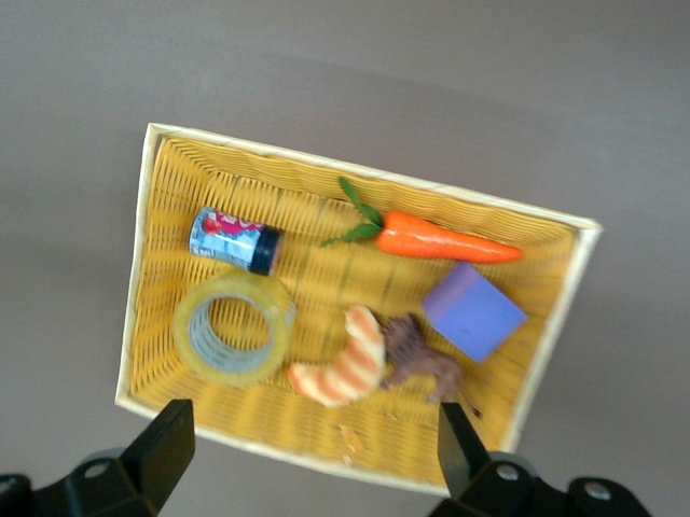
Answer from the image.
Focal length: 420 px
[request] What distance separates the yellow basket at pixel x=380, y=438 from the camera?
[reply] ~436 millimeters
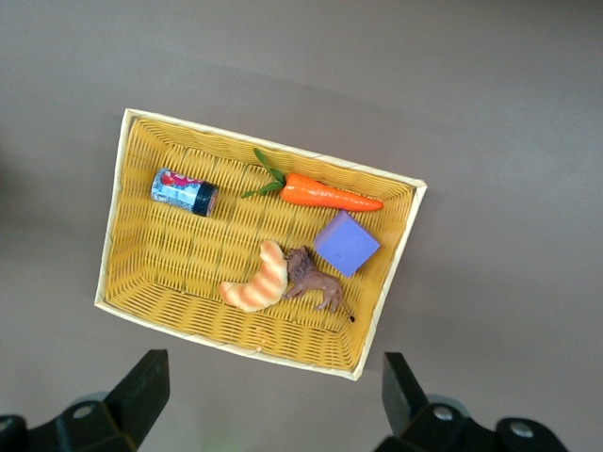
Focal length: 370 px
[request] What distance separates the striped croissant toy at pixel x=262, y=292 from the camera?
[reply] ~516 millimeters
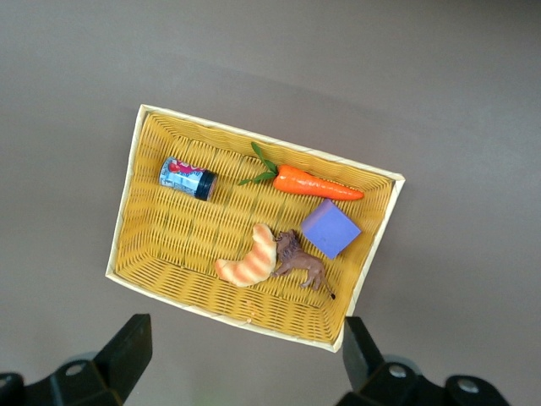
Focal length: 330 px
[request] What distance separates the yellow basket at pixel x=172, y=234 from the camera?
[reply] ~556 millimeters
